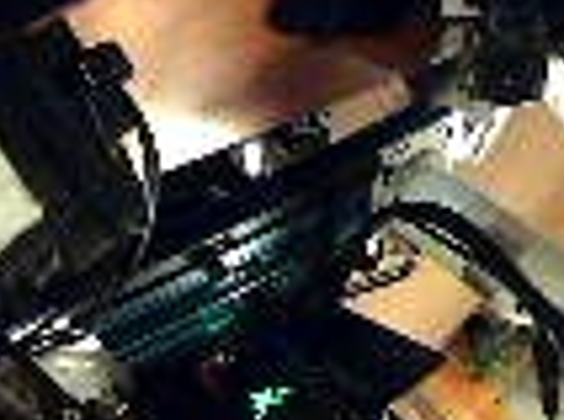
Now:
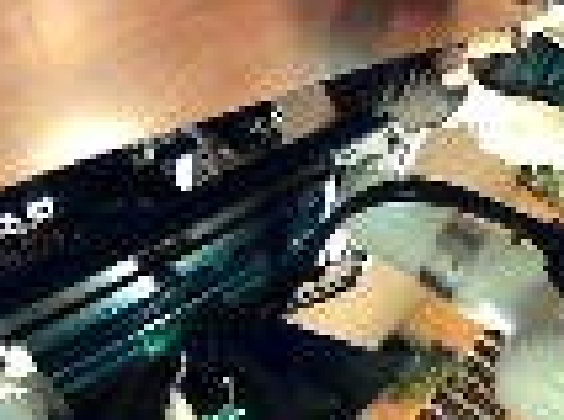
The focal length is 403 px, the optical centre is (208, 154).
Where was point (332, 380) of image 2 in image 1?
[367, 370]
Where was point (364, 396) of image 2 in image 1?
[392, 388]
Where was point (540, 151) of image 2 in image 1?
out of view
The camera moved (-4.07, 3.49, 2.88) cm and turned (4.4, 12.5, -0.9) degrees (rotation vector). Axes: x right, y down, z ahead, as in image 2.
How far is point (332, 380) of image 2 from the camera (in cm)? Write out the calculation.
Match in image 1: (367, 370)
Lens distortion: too large to triangulate
Depth by eye ≈ 38.5 cm
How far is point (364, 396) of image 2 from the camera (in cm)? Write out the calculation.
Match in image 1: (392, 388)
Lens distortion: too large to triangulate
Depth by eye ≈ 34.5 cm
